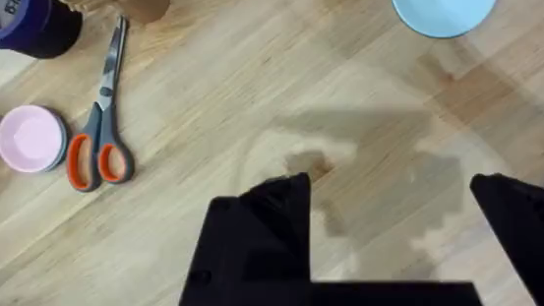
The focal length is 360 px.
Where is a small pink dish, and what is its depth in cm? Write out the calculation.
Position in the image: (30, 137)
Opposite edges: (32, 105), (32, 172)
Size in pixels = 172 - 105 = 67 px
Actual size ≈ 7.9 cm
Depth = focal length × actual size / size in pixels = 360 × 7.9 / 67 = 42.4 cm
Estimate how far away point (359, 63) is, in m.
0.41
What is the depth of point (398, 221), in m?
0.40
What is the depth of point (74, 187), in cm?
41.9
